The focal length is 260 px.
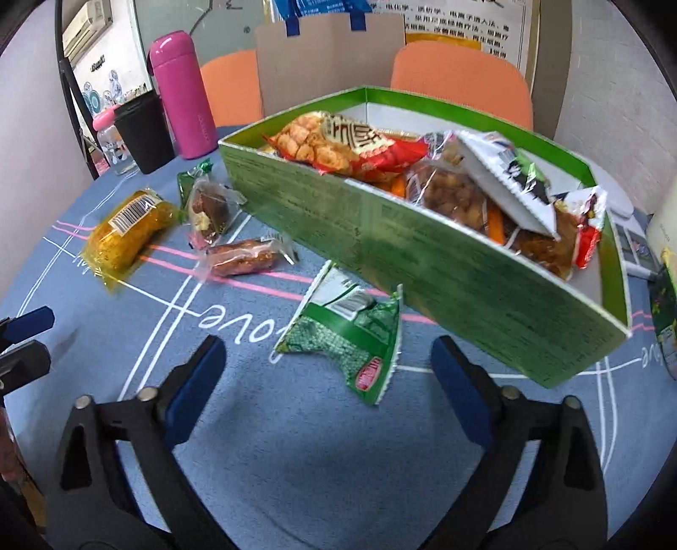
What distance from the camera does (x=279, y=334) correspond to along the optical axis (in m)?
0.143

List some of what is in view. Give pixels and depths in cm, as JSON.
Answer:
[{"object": "green box", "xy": [423, 254], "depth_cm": 11.1}, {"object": "green packet", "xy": [345, 334], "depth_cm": 10.9}, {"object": "brown bar", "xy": [243, 256], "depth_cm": 16.0}]

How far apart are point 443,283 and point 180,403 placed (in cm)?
11.9

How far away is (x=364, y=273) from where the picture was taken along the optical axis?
0.155 meters

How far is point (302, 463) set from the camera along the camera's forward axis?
3.81 inches

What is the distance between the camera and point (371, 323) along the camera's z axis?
0.111 metres

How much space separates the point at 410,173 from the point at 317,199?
64 mm

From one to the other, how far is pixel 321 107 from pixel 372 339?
231 mm

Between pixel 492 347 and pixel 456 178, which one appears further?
pixel 456 178

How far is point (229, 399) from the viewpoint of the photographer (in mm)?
119

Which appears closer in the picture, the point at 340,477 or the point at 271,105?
the point at 340,477

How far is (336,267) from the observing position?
0.560ft

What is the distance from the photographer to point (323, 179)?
4.83 inches

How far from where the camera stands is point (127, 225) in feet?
0.570

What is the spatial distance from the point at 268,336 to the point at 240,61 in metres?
0.900

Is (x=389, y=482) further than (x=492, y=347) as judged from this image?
No

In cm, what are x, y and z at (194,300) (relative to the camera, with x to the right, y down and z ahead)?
(-9.1, 2.3, 16.3)

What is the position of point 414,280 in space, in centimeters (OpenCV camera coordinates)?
(4.5, 0.7, 12.8)
